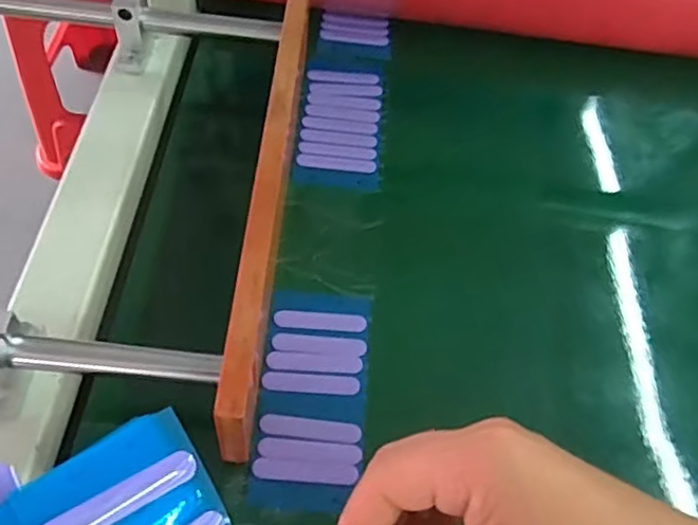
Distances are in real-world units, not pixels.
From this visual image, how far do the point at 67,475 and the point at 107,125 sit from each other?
0.891 feet

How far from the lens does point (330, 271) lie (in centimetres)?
39.5

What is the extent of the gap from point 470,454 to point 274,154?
200mm

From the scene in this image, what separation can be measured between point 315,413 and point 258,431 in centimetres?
3.1

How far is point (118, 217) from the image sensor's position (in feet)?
1.30

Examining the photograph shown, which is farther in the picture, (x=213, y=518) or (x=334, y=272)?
(x=334, y=272)

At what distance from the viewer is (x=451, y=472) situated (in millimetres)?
218

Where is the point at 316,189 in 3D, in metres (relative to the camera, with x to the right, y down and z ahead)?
(-0.020, -0.046, 0.427)

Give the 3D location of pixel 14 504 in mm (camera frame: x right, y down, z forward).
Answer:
(-97, 70, 196)

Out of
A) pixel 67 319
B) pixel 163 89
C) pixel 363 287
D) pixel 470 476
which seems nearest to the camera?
pixel 470 476

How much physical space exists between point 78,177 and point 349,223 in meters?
0.16

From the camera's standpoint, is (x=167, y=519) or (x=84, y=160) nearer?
(x=167, y=519)

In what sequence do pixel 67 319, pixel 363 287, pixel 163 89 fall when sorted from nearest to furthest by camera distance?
pixel 67 319 → pixel 363 287 → pixel 163 89

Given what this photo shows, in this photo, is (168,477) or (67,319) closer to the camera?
(168,477)

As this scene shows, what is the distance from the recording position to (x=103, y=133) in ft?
1.38

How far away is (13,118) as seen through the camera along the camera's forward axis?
4.778 ft

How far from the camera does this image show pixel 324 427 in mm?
342

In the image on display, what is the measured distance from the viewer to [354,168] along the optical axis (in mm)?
439

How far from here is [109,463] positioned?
0.21 m

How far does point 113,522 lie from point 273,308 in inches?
7.13

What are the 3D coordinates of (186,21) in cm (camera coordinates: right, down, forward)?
(-10.9, -16.1, 45.1)

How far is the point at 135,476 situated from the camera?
0.711ft

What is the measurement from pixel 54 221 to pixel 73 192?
0.91 inches
